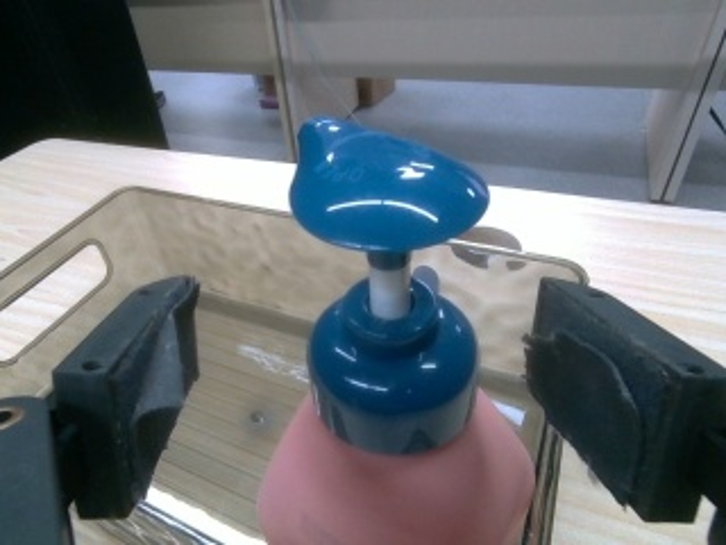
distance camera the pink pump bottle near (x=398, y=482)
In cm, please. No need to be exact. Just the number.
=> 11
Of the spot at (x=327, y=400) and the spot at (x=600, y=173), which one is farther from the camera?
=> spot at (x=600, y=173)
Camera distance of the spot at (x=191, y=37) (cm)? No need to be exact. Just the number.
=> 170
